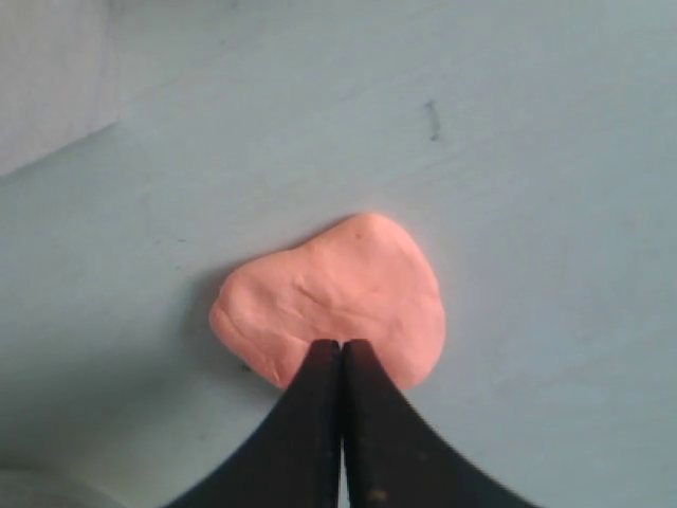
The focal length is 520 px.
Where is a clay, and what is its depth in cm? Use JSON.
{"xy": [361, 280], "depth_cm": 14.0}
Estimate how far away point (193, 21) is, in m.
0.128
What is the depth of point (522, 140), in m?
0.139
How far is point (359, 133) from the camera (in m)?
0.138
